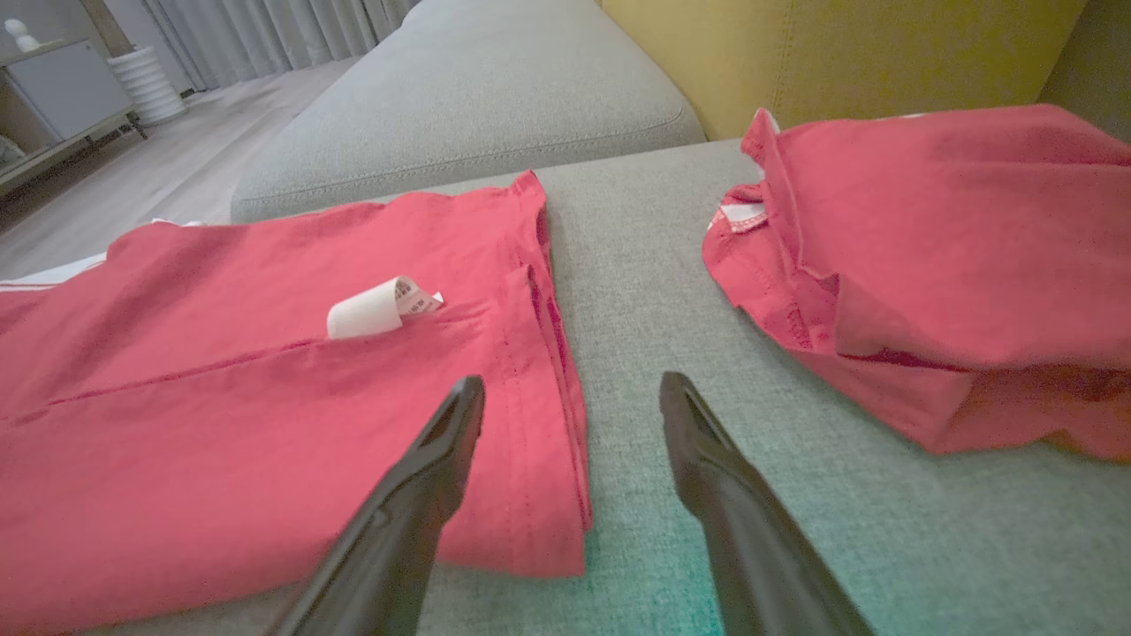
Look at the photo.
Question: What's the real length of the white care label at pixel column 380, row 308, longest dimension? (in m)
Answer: About 0.036 m.

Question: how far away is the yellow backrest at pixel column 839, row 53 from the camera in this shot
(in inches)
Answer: About 14.4 in.

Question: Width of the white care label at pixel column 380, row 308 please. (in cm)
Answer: About 1.6 cm.

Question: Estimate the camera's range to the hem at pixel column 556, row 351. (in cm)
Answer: About 14.9 cm.

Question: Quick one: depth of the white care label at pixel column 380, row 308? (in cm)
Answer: About 15.3 cm.

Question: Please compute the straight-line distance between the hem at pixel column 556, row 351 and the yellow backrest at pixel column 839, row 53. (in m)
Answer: About 0.413 m.

